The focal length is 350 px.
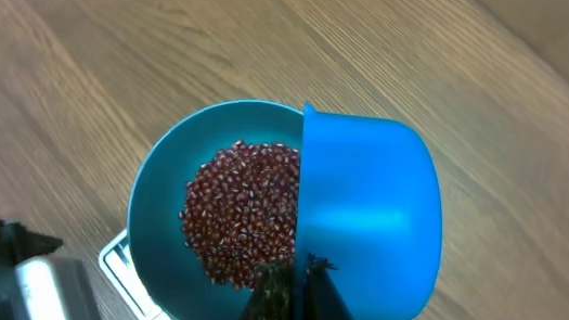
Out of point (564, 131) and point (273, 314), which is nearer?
point (273, 314)

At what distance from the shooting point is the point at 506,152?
34.7 centimetres

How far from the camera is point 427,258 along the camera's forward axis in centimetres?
10.4

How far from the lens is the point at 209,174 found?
1.004 feet

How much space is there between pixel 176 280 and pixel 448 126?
294 mm

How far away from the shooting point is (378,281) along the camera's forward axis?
0.103 m

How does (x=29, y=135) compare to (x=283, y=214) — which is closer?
(x=283, y=214)

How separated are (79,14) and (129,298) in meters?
0.310

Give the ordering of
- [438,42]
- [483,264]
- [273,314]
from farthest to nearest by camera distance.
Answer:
[438,42] > [483,264] > [273,314]

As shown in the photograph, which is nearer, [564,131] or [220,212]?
[220,212]

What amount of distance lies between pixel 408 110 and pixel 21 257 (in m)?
0.332

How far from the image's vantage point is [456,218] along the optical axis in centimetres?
33.9

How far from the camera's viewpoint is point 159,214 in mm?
287

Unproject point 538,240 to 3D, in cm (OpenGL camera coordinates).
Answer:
(25.0, -7.9, -33.1)

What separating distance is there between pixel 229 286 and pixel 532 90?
0.364 m

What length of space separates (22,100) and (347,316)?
0.441 metres

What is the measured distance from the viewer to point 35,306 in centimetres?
12.5

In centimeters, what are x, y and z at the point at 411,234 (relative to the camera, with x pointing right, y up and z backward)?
(3.8, -2.2, -10.3)

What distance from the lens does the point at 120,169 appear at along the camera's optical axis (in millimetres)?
366

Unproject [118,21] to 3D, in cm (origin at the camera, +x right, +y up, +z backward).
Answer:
(-18.4, 15.4, -39.6)

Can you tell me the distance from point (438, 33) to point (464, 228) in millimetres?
211

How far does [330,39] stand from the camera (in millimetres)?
379

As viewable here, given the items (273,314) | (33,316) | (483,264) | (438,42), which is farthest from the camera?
(438,42)
